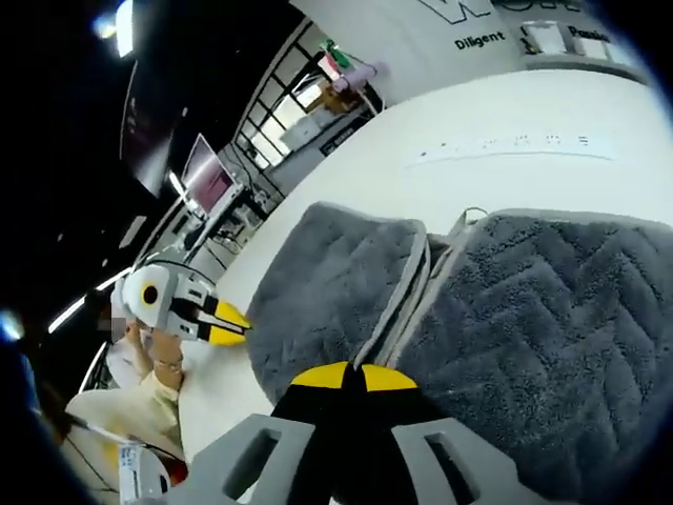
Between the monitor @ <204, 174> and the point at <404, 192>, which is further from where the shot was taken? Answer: monitor @ <204, 174>
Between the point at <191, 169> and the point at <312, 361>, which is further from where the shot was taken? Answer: point at <191, 169>
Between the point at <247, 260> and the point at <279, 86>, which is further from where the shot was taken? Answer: point at <279, 86>
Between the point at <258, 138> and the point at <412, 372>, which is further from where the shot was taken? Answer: point at <258, 138>
